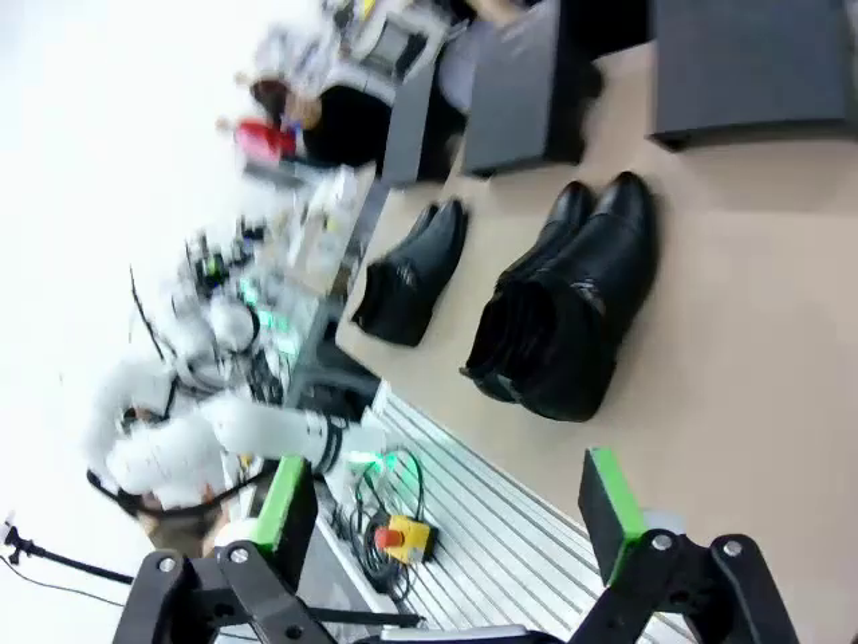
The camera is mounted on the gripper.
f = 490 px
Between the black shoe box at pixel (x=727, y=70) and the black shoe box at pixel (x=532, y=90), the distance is 30.5 centimetres.
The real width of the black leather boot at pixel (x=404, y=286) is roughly 11.4 centimetres.
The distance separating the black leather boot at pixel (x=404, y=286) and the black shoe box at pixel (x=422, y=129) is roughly 34.8 centimetres.
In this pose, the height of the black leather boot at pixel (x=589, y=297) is 9.4 centimetres.
